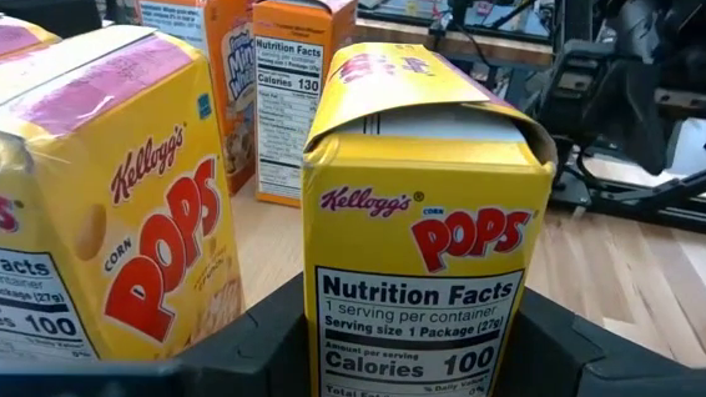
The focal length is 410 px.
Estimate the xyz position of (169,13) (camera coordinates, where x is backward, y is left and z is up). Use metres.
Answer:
(-0.212, 0.094, 0.095)

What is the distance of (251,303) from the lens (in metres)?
0.199

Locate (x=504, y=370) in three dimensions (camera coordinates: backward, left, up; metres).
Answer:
(-0.080, -0.031, -0.035)

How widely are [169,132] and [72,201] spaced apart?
0.121 feet

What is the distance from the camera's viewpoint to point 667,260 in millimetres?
481

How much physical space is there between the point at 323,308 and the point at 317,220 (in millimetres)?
18

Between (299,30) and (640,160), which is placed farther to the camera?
(640,160)

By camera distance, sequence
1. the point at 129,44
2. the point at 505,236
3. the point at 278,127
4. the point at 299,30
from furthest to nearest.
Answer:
the point at 278,127 → the point at 299,30 → the point at 129,44 → the point at 505,236

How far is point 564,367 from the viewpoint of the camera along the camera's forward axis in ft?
0.197

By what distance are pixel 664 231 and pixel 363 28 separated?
1256 millimetres

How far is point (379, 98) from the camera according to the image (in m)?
0.070

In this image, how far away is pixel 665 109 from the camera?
0.982 ft

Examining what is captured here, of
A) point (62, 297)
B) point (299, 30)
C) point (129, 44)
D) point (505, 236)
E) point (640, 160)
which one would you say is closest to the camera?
point (505, 236)

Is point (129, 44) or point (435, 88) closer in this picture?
point (435, 88)

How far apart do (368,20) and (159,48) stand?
162.6 cm

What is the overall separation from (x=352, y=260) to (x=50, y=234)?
58mm

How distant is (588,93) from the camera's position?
305mm

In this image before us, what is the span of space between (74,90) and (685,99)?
0.365 meters

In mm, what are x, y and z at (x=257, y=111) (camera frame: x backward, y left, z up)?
(-234, 54, 49)

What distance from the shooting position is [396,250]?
6.6 cm

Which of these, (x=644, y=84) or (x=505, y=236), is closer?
(x=505, y=236)

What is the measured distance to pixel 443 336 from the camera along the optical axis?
7.2 cm

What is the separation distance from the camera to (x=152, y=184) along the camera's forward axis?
10.8cm
